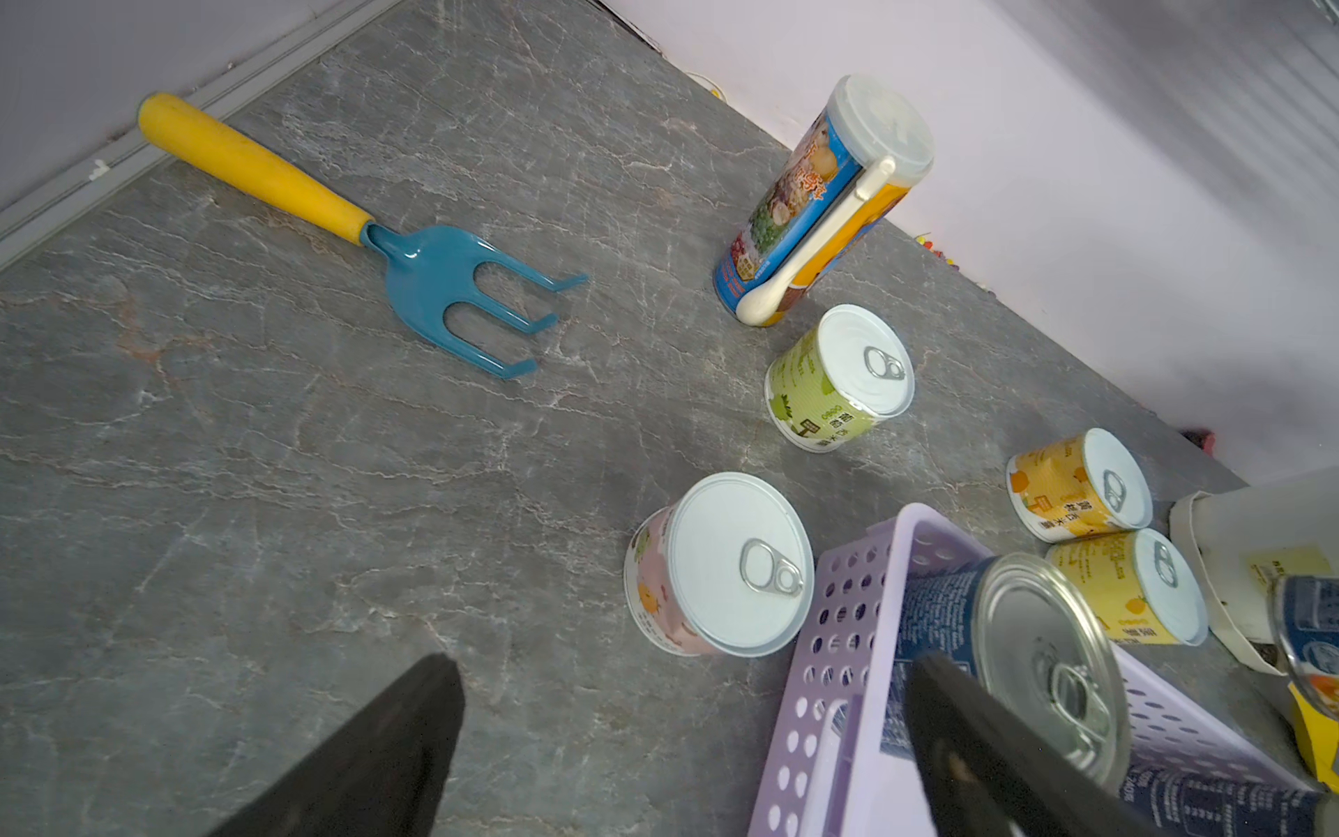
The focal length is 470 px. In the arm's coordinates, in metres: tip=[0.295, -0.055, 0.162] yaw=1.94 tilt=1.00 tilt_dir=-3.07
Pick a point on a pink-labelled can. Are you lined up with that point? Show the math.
Pink-labelled can: at (718, 565)
Spot straight below the gripper: (541, 670)
Offset right in the image ≈ 0.062 m
Offset up in the image ≈ 0.039 m
Image right, in the arm's axes = (cos(yaw), sin(yaw)) = (cos(1.94), sin(1.94)) = (-0.361, 0.933)
Image up, in the arm's axes = (-sin(yaw), cos(yaw)) = (-0.933, -0.361)
Move = offset right * image right + offset up * image up = 0.062 * (-0.361, 0.933) + 0.039 * (-0.933, -0.361) = (-0.059, 0.044) m
New position = tip + move = (0.295, -0.055) + (-0.059, 0.044) = (0.236, -0.011) m
Distance to move = sqrt((-0.059)^2 + 0.044^2) = 0.074 m
Lined up (within 0.02 m)? 0.074 >= 0.02, so no
